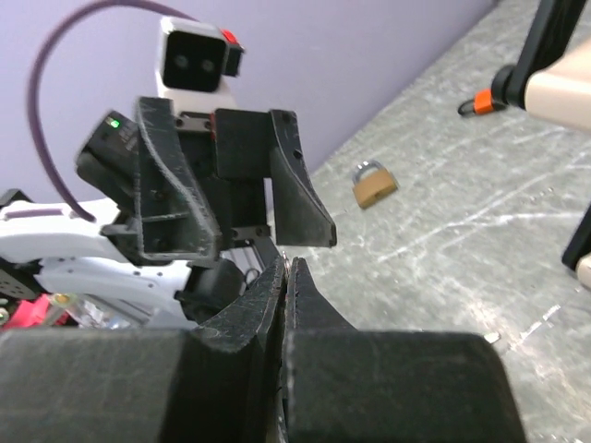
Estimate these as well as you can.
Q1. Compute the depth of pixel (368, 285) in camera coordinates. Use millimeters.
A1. 491 mm

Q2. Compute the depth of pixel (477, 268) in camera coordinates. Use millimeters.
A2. 413 mm

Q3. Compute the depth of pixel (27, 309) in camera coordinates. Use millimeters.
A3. 1177 mm

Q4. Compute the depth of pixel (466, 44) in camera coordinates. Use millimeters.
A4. 712 mm

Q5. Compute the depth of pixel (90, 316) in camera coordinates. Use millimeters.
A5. 807 mm

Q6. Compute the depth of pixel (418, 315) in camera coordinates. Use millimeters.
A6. 421 mm

